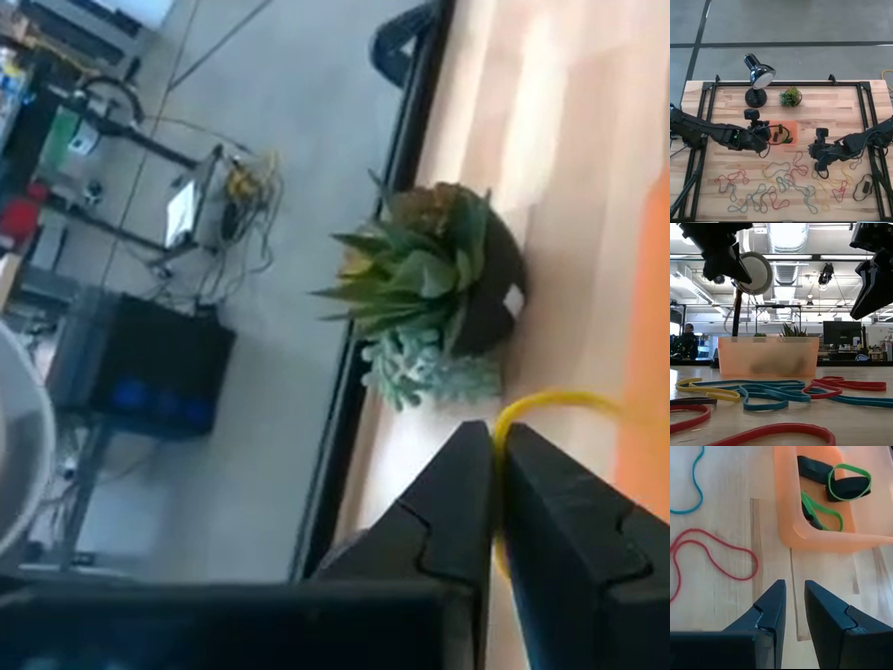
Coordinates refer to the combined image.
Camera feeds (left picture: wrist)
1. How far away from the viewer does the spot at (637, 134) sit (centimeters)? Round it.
34 cm, roughly.
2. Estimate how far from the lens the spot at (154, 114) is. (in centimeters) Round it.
Roughly 466 cm from the viewpoint.
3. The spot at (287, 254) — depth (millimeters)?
Depth: 2642 mm.
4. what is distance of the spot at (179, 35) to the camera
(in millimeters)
About 4835 mm from the camera.
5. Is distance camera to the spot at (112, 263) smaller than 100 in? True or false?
false
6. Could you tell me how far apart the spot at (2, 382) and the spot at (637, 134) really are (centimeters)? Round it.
Roughly 32 cm.
